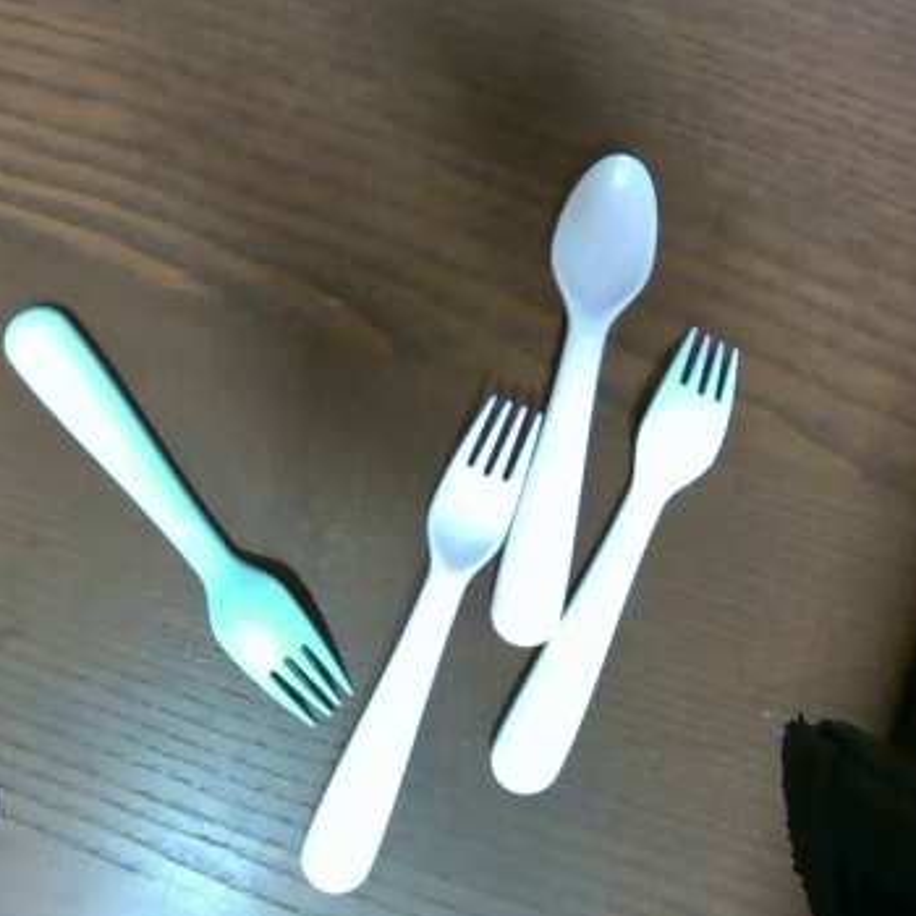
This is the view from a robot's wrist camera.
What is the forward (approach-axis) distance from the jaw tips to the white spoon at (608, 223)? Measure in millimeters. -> 207 mm
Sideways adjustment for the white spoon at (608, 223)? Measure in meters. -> Right: 0.074 m
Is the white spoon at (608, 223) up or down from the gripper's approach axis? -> Up
